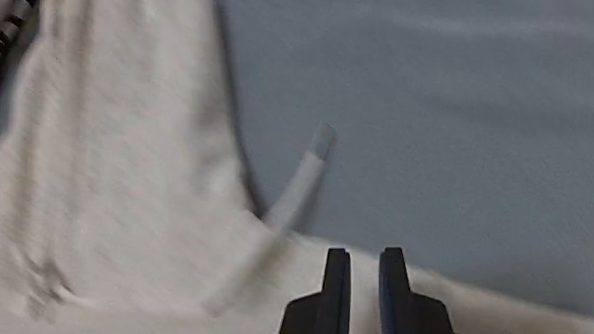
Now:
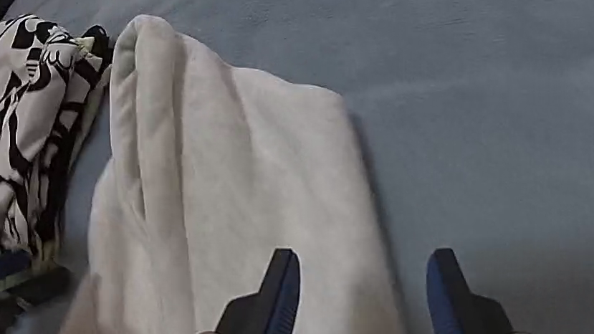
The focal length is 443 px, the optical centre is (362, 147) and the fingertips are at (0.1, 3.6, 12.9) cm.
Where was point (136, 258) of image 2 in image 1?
[48, 104]
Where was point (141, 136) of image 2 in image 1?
[64, 1]
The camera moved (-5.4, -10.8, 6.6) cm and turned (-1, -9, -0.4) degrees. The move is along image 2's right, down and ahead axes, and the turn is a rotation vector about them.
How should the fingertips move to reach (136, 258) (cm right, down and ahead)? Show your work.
Match in image 1: (48, 104)
Lens distortion: too large to triangulate
Estimated depth ≈ 24.2 cm
Right of the camera ≈ -14.0 cm
Down from the camera ≈ 6.8 cm
From the fingertips = (right, down, depth) − fingertips = (-14.0, 6.8, 24.2) − (0.1, 3.6, 12.9) = (-14.1, 3.2, 11.3) cm
If I closed now, would that point be between the fingertips? no
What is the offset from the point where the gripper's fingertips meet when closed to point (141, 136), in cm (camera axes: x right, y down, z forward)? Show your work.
Match in image 1: (64, 1)
Lens distortion: too large to triangulate
Estimated depth ≈ 22.0 cm
Right of the camera ≈ -12.1 cm
Down from the camera ≈ -0.6 cm
From the fingertips = (right, down, depth) − fingertips = (-12.1, -0.6, 22.0) − (0.1, 3.6, 12.9) = (-12.2, -4.2, 9.1) cm
If I closed now, would that point be between the fingertips? no
